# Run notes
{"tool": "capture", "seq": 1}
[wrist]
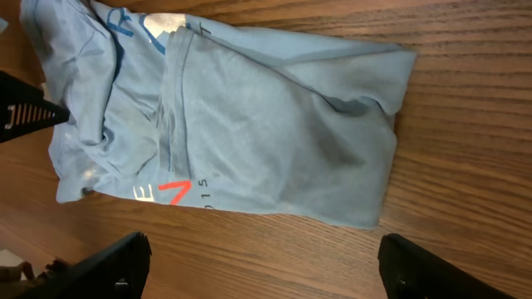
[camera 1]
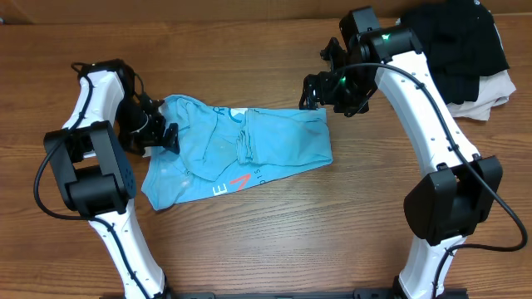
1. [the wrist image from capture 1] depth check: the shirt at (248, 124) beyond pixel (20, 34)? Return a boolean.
False
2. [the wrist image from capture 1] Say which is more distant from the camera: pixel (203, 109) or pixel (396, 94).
Pixel (203, 109).
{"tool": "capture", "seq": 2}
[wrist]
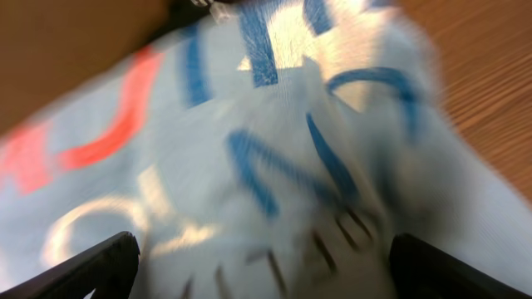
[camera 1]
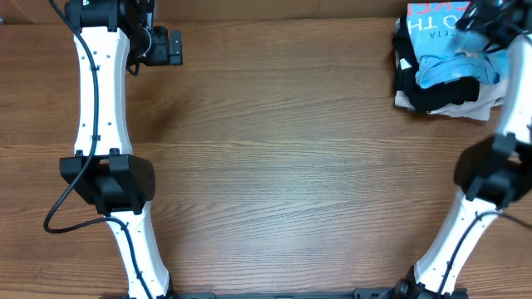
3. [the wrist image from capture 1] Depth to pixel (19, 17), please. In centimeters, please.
Approximately 36.1 centimetres.
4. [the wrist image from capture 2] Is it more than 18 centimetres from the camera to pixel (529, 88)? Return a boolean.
True
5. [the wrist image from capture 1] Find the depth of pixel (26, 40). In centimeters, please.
Approximately 37.1 centimetres.
